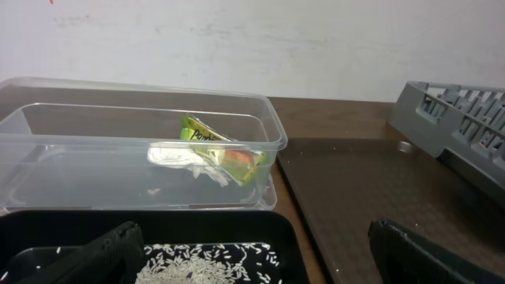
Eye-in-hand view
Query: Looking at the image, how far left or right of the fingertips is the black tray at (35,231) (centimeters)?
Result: 20.0 cm left
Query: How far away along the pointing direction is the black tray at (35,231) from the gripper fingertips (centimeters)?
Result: 10.2 cm
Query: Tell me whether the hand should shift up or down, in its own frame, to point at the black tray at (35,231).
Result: down
